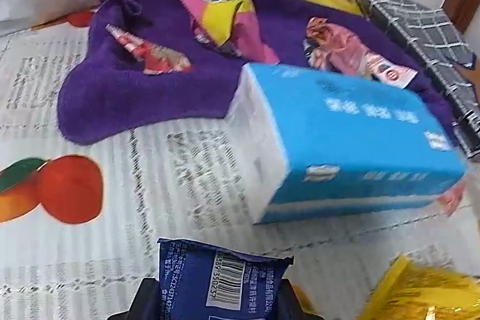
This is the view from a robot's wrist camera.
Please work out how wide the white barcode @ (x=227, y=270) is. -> Approximately 0.4 inches.
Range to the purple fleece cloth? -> Approximately 7.5 inches.
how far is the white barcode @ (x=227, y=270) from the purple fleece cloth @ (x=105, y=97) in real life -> Approximately 5.5 inches.
